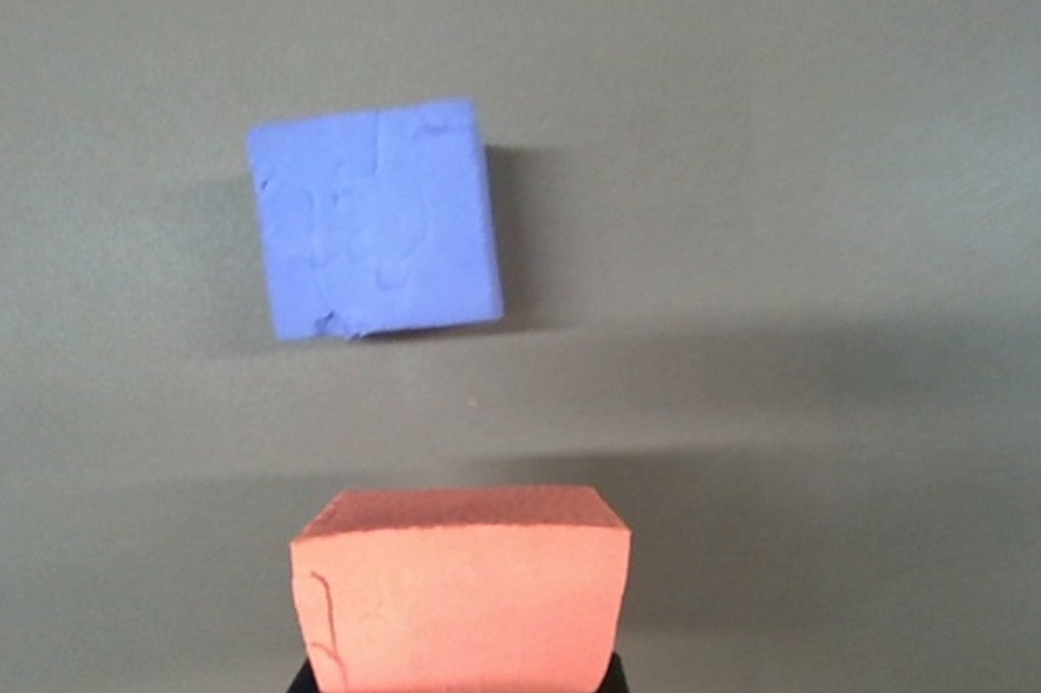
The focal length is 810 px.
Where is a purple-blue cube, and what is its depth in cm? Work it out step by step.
Pixel: (376, 229)
Edge pixels: (261, 237), (488, 208)
Apparent size = √((488 - 261)² + (237 - 208)²) = 229 px
Actual size ≈ 6.2 cm
Depth = focal length · actual size / apparent size = 810 · 6.2 / 229 = 21.9 cm
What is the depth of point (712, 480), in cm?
28.5
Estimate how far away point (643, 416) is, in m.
0.282
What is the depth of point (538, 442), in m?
0.284
